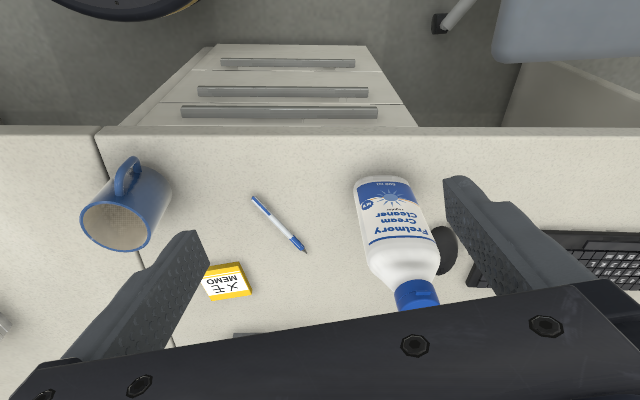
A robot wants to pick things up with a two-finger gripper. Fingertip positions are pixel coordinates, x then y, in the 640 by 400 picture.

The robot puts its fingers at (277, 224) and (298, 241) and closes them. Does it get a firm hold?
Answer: No

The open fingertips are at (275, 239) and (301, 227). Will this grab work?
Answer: Yes

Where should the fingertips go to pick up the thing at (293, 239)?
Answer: [[272, 230], [290, 221]]

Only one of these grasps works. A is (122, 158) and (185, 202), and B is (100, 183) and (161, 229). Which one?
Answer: B

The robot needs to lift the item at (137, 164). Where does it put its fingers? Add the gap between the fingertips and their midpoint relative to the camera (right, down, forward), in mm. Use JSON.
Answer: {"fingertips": [[95, 186], [161, 228]], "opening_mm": 90, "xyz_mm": [-237, 11, 431]}

